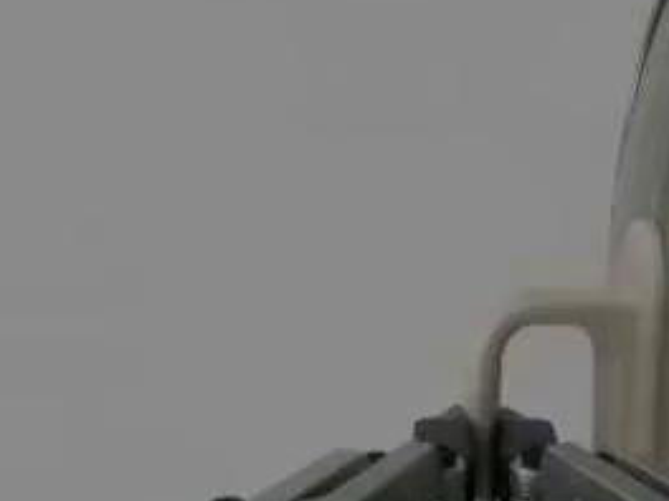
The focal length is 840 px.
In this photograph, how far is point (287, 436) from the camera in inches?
19.49

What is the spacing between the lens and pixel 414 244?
0.486 meters

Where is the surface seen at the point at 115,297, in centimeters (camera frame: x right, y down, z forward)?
(-12.3, 2.6, 49.6)

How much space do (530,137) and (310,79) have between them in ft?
0.436

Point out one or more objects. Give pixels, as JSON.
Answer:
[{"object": "lid handle", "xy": [495, 358]}]

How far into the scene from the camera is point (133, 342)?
19.58 inches

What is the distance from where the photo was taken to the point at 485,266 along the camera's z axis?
0.485 meters

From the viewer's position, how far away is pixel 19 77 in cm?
49.2

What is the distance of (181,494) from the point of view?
0.500m

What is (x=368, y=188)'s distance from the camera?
19.11 inches

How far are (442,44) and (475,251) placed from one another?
123mm

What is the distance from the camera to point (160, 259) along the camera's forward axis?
0.494 meters

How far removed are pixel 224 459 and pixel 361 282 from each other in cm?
13.0

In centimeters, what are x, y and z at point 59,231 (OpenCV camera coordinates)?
(-15.4, -1.1, 49.6)

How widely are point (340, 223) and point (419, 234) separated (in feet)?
0.151
